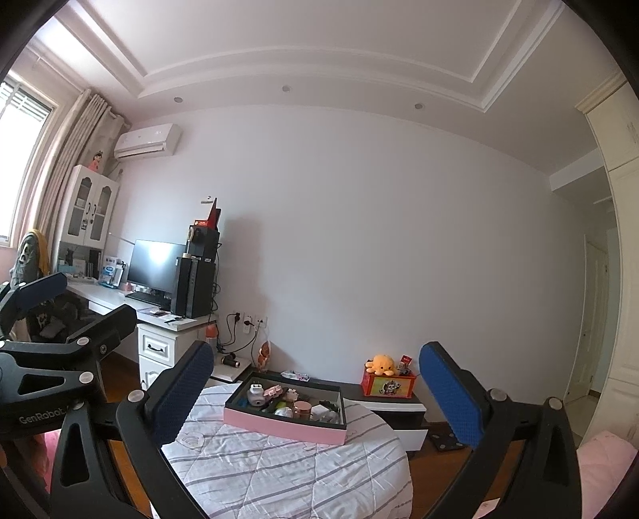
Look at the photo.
**So how far away from us is the red box at [389, 385] in this picture?**
1.39 m

**Relative to the camera, is the point at [437, 230] farther off than the quilt at [280, 475]?**
yep

**Distance to the point at [168, 142] exceeds distance to the point at [401, 389] by how much?**
0.31 m

**The point at [271, 262] is how far from the camera?**
1.69 m

**How far away from the viewer does the point at [425, 123] sit?**
1.72 m

**Length of the straight line joining the point at [437, 230] and the point at [310, 335]?**
1.21 m

